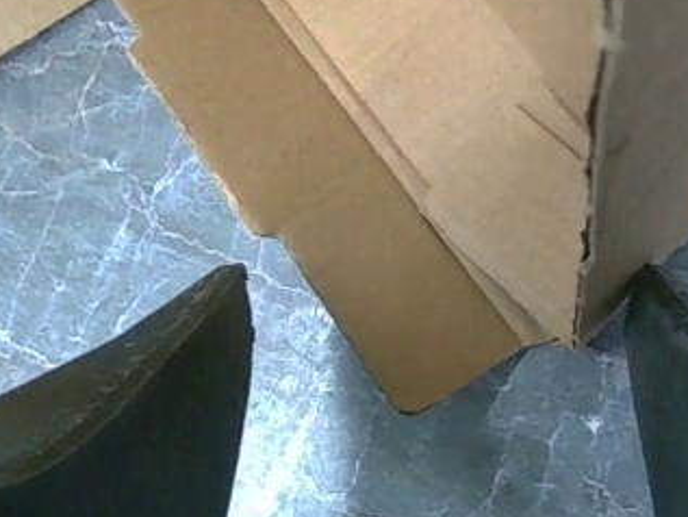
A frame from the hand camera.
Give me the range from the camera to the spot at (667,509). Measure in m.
0.122

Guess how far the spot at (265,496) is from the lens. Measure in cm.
17.6

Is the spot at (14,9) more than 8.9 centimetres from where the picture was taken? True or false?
True.

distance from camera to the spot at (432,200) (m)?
0.168

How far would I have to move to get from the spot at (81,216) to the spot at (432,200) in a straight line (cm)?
7.6

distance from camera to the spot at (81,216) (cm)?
19.9

